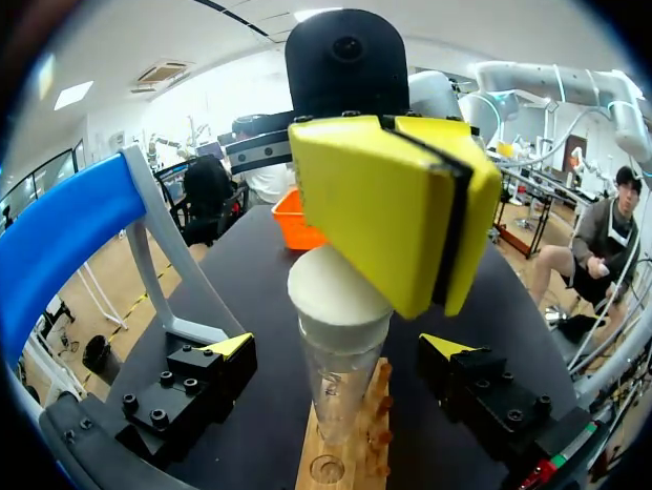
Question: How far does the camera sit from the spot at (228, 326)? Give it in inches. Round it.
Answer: about 9in

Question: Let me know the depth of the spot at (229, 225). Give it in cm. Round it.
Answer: about 129cm

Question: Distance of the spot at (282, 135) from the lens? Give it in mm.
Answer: about 104mm

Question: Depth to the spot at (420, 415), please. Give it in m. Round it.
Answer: about 0.17m

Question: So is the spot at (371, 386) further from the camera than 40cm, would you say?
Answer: no

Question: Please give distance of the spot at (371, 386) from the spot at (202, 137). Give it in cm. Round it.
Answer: about 368cm

